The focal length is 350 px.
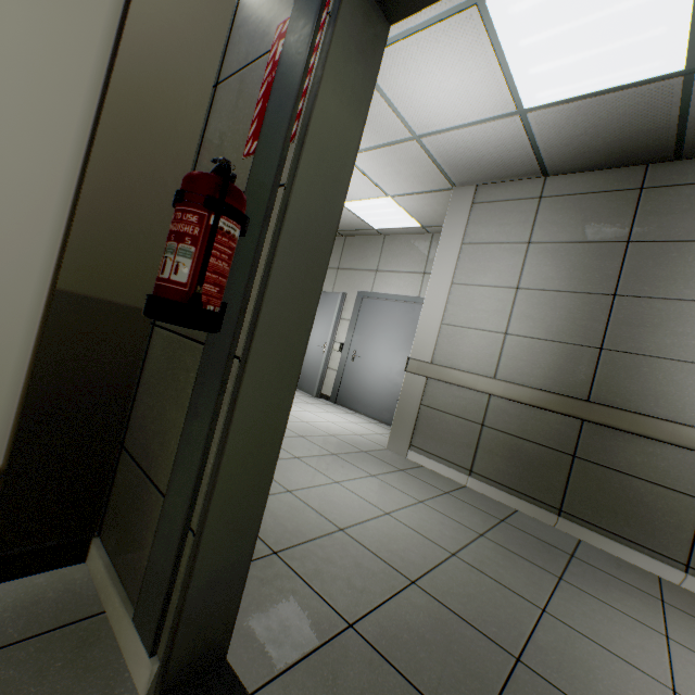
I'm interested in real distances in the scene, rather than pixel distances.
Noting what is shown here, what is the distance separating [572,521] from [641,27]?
350 centimetres

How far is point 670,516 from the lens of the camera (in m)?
2.62

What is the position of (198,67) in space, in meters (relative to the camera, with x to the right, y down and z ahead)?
(-0.57, -1.07, 1.33)

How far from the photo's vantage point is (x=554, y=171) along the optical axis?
346cm

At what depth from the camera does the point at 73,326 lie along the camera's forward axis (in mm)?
1195

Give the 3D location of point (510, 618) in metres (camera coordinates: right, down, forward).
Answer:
(0.78, 1.30, 1.66)

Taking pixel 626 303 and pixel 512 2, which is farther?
pixel 626 303

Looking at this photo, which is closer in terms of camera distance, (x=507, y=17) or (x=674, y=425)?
(x=507, y=17)

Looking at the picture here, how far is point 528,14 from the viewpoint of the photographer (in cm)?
211

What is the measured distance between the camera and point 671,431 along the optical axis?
265 cm

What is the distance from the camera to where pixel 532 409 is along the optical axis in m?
3.32

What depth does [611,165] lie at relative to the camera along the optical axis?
3186 millimetres

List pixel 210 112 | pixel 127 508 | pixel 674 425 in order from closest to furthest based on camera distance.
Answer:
pixel 127 508 < pixel 210 112 < pixel 674 425

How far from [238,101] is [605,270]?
333cm

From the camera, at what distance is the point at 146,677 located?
0.94 m

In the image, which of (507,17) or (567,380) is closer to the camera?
(507,17)

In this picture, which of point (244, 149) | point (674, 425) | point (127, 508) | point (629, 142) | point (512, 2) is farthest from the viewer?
point (629, 142)

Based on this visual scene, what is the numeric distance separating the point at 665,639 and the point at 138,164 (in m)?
3.30

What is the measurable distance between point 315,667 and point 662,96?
3823 mm

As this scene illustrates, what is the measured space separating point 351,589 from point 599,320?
9.91 feet

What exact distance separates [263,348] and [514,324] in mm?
3254

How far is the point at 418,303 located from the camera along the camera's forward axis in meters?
5.77

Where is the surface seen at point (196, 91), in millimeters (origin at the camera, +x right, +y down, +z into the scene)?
(-583, -985, 1338)
